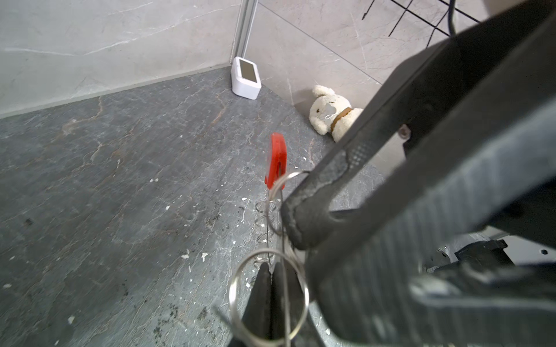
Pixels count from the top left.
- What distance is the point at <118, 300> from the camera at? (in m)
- Roughly 0.218 meters
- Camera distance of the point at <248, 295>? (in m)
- Roughly 0.269 meters
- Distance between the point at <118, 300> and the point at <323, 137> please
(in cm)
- Roughly 55.4 centimeters
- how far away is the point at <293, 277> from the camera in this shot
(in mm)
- Roughly 81 millimeters
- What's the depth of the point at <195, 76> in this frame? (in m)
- Roughly 0.551 meters
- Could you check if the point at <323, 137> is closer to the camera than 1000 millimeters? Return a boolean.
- True
